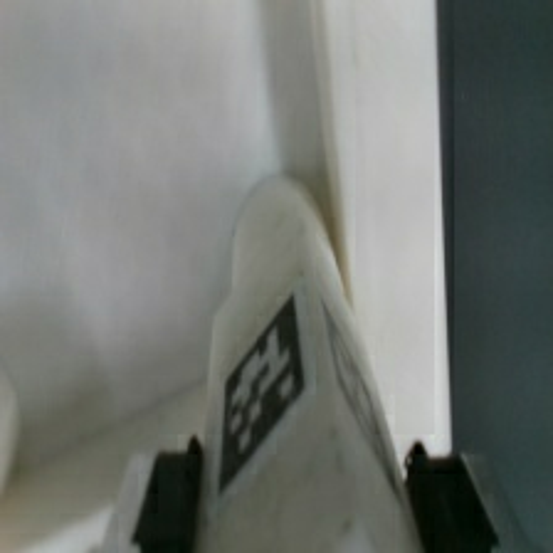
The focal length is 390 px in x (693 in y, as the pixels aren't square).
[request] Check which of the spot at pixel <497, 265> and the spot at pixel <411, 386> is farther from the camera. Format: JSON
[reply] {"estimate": "spot at pixel <497, 265>"}
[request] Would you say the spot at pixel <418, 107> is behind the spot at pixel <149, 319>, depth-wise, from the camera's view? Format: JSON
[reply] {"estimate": false}
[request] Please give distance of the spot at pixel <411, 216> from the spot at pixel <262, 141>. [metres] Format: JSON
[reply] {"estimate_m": 0.048}
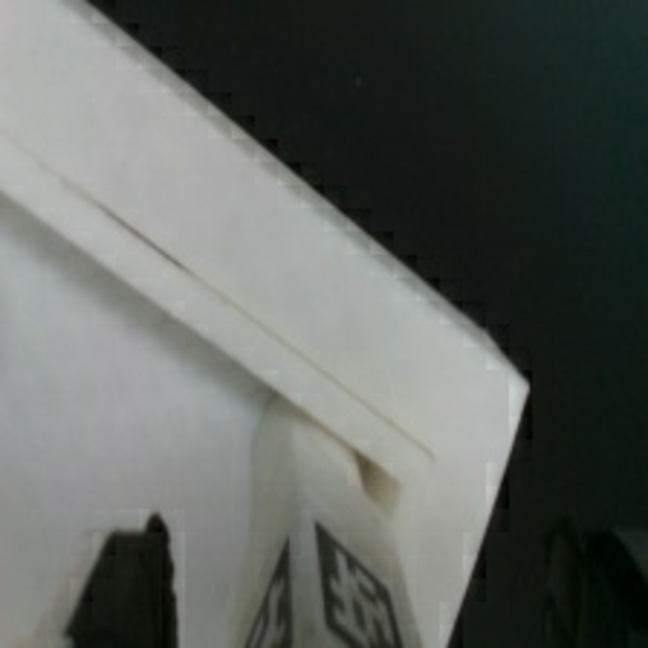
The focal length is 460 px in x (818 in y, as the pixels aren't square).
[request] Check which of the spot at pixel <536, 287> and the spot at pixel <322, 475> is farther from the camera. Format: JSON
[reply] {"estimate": "spot at pixel <536, 287>"}
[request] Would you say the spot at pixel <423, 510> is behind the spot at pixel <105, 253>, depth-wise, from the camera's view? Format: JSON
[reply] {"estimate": true}
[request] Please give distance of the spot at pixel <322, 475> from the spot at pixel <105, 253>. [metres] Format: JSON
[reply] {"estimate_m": 0.058}
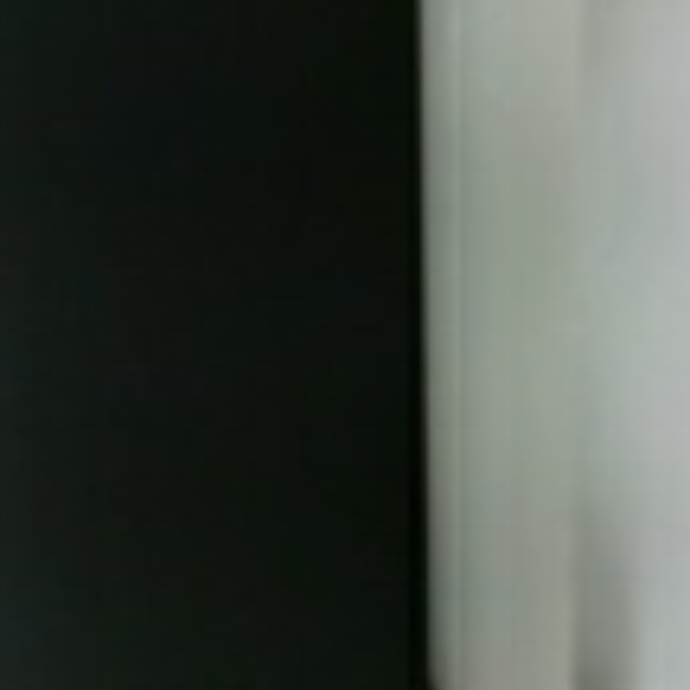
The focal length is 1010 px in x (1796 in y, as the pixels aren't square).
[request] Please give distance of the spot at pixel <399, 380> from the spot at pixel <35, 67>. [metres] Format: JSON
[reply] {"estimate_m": 0.043}
